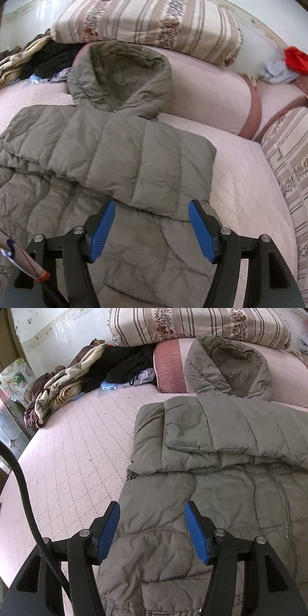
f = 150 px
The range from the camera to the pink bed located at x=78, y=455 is 32 cm.
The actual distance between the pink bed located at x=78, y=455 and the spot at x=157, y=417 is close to 21 cm.
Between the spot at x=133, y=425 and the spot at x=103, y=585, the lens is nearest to the spot at x=103, y=585.
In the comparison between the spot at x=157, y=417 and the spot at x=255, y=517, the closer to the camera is the spot at x=255, y=517.
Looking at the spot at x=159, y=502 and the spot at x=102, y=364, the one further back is the spot at x=102, y=364.
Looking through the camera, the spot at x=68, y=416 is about 47 cm away.
